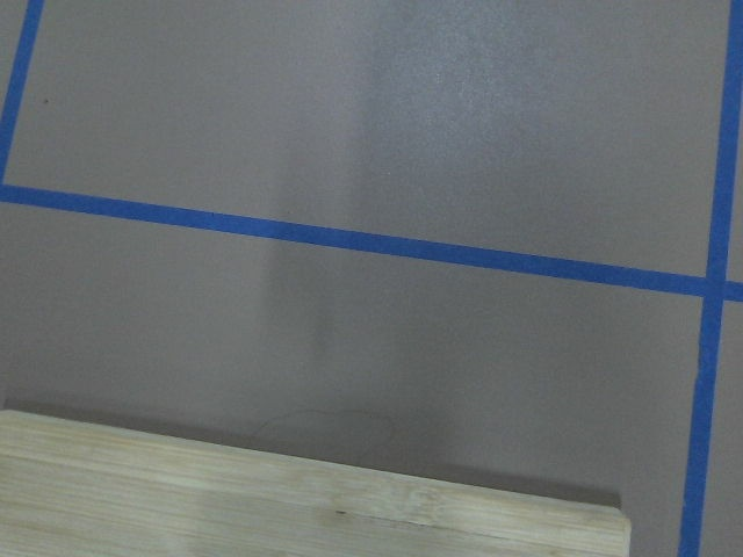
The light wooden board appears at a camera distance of 27.2 centimetres.
